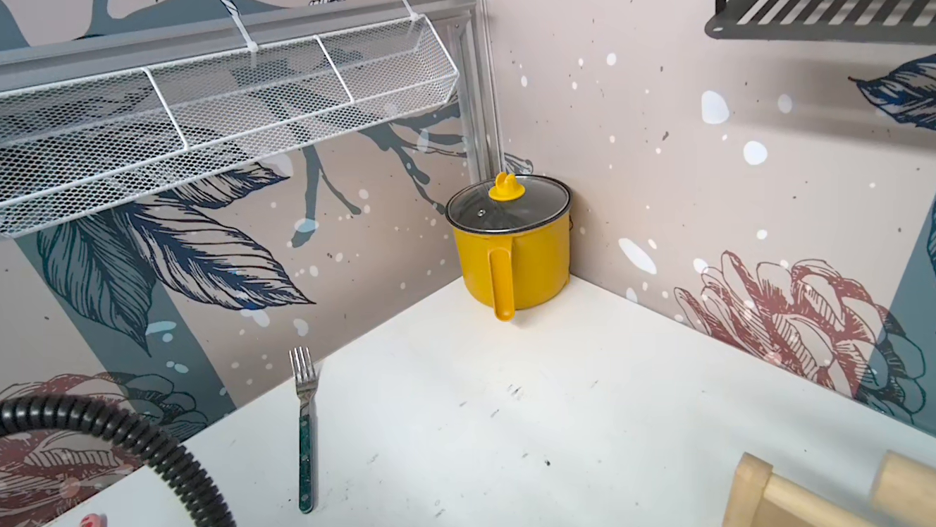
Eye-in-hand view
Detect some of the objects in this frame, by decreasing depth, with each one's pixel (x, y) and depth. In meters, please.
1. fork with green handle: [306, 377]; 0.584 m
2. yellow pot: [512, 233]; 0.577 m

